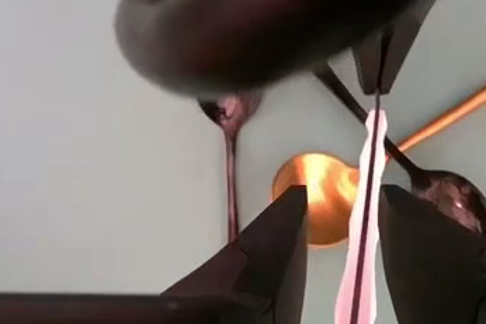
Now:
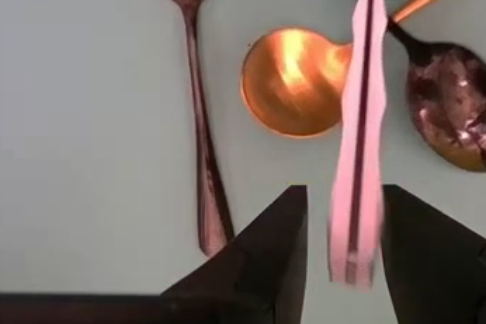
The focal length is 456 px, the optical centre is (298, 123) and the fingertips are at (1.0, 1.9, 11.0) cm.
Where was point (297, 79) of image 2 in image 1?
[317, 195]
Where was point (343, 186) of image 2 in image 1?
[352, 290]
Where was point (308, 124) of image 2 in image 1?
[324, 234]
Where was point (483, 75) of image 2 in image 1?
[476, 199]
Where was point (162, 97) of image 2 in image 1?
[202, 202]
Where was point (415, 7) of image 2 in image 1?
[416, 140]
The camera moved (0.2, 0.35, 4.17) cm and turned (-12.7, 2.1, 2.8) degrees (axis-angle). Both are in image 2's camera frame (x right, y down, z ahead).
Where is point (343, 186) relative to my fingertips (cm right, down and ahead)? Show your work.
Same point in image 1: (352, 290)
Lens distortion: small
Without the rotation = (352, 290) rotated by (12.7, -2.1, -2.8) degrees = (338, 180)
Parallax in y = 180 - 186 = -6 px, too small to triangulate
Depth by eye ≈ 10.6 cm
Right of the camera = (x - centre x) × depth / focal length = (343 - 298) × 10.6 / 456 = 1.0 cm
Down from the camera = (y - centre y) × depth / focal length = (186 - 123) × 10.6 / 456 = 1.5 cm
Offset = (right, down, depth) - fingertips = (1.0, 1.5, 10.6) - (1.0, 1.9, 11.0) = (0.0, -0.4, -0.4) cm
Between the fingers? yes
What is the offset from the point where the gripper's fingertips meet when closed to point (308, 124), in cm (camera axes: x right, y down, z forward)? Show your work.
Same point in image 1: (324, 234)
Lens distortion: small
Without the rotation = (324, 234) rotated by (12.7, -2.1, -2.8) degrees = (310, 130)
Parallax in y = 130 - 124 = 6 px, too small to triangulate
Depth by eye ≈ 19.0 cm
Right of the camera = (x - centre x) × depth / focal length = (308 - 298) × 19.0 / 456 = 0.4 cm
Down from the camera = (y - centre y) × depth / focal length = (124 - 123) × 19.0 / 456 = 0.0 cm
Offset = (right, down, depth) - fingertips = (0.4, 0.0, 19.0) - (1.0, 1.9, 11.0) = (-0.6, -1.9, 8.0) cm
Between the fingers? no
